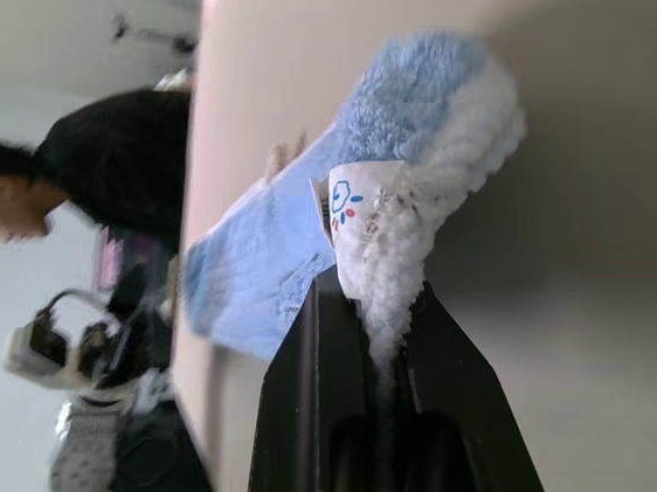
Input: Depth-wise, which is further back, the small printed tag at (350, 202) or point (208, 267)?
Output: Seen from the camera, of the small printed tag at (350, 202) and point (208, 267) the further one is point (208, 267).
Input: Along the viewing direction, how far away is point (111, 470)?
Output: The camera sees point (111, 470) at a depth of 18.2 in.
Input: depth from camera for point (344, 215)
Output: Seen from the camera, point (344, 215) lies at a depth of 2.9 in.
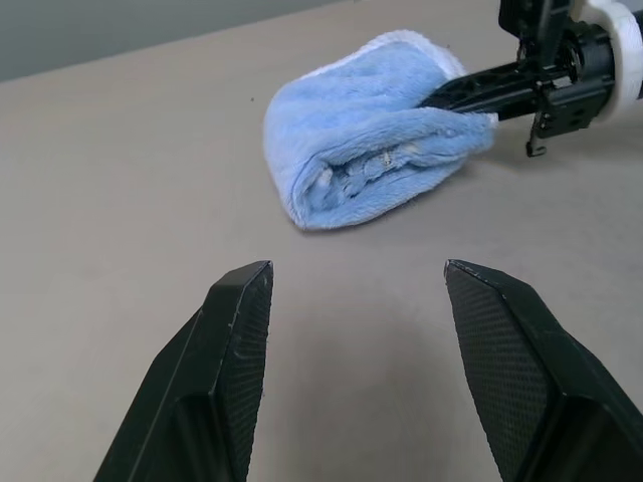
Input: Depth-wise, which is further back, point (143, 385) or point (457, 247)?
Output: Seen from the camera, of point (143, 385) and point (457, 247) the further one is point (457, 247).
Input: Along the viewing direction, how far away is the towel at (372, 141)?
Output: The camera sees the towel at (372, 141) at a depth of 8.0 in.
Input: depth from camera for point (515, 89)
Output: Seen from the camera, point (515, 89) lies at a depth of 8.4 in.
